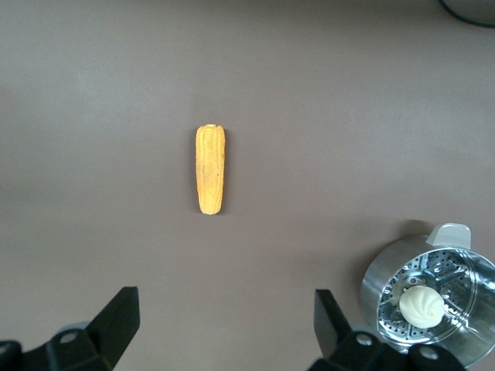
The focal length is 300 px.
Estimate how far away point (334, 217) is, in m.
0.57
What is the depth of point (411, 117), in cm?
55.2
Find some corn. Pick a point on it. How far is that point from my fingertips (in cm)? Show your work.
Where the fingertips would meet: at (229, 295), depth ≈ 16.4 cm
Corn: at (210, 135), depth ≈ 50.2 cm
Forward = object depth − fingertip depth = 50.2 − 16.4 = 33.8 cm
Right of the fingertips ≈ -5.4 cm
Down from the fingertips ≈ -14.5 cm
Straight-line distance = √(forward² + right² + down²) = √(33.8² + (-5.4)² + (-14.5)²) = 37.2 cm
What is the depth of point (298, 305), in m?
0.60
